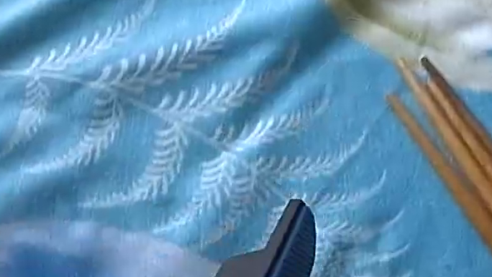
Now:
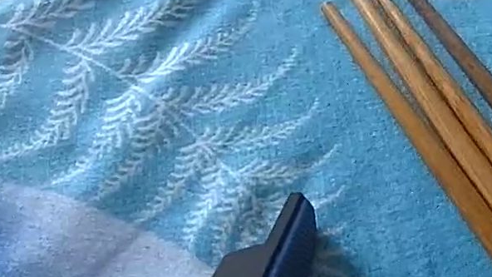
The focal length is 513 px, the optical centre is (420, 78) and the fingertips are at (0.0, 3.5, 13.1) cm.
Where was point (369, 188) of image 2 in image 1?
[429, 245]
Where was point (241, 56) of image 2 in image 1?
[319, 133]
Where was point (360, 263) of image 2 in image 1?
out of view
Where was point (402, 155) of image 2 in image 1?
[454, 219]
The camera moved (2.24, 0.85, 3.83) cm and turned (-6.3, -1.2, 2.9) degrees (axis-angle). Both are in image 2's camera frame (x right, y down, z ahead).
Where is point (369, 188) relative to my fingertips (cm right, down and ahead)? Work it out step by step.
Same point in image 1: (429, 245)
Lens distortion: small
Corrected for the turn = (429, 245) rotated by (6.3, 1.2, -2.9) degrees = (446, 184)
Shift in x = 446 - 369 = 77 px
Pixels from centre = 446 - 420 = 26 px
Depth = (focal length * move right - pixels from centre * move ahead) / shift = (513 * 2.24 - 26 * 3.83) / 77 = (1149.12 - 99.58) / 77 = 1049.54 / 77 = 13.6 cm
Right of the camera = (x - centre x) * depth / focal length = (369 - 420) * 13.6 / 513 = -1.4 cm
Down from the camera = (y - centre y) * depth / focal length = (188 - 78) * 13.6 / 513 = 2.9 cm
Offset = (right, down, depth) - fingertips = (-1.4, 2.9, 13.6) - (0.0, 3.5, 13.1) = (-1.4, -0.6, 0.5) cm
Between the fingers? maybe
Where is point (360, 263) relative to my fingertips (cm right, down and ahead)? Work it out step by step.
Same point in image 1: out of view, so can't triangulate
Depth by eye: about 12.2 cm
Right of the camera: about -1.5 cm
Down from the camera: about 4.6 cm
Offset = (right, down, depth) - fingertips = (-1.5, 4.6, 12.2) - (0.0, 3.5, 13.1) = (-1.5, 1.1, -0.9) cm
Between the fingers? yes
